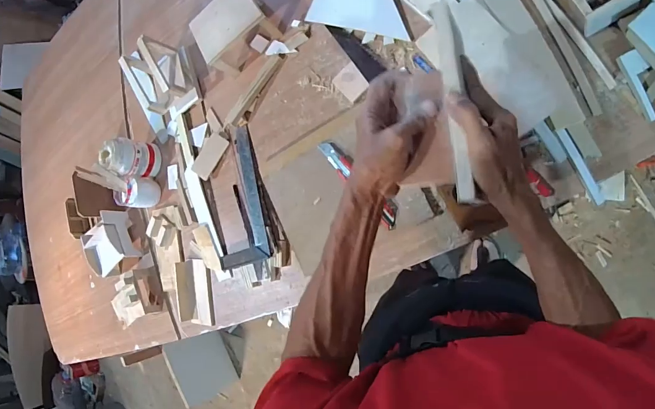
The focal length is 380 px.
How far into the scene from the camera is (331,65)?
64.2cm

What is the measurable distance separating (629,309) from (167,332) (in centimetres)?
146.5

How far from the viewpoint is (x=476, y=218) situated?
528 millimetres

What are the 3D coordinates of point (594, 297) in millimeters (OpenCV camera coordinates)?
(263, 99, 305)

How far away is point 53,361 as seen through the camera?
184.5 centimetres

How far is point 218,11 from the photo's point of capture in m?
0.65

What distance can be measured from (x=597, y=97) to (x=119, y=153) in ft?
2.88

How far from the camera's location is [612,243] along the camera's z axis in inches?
42.16

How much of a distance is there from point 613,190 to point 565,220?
0.20m

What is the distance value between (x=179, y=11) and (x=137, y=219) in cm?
51.6

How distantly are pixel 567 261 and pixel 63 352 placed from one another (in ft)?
4.68

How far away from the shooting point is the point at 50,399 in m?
1.85

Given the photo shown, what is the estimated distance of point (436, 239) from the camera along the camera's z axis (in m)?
0.56

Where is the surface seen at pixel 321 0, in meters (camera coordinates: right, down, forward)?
(-0.016, -0.370, 0.625)

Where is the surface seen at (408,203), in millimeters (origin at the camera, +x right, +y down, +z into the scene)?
(122, -1, 562)

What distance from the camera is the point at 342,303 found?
38.3cm

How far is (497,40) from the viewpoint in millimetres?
492

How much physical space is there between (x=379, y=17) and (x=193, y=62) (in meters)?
0.43
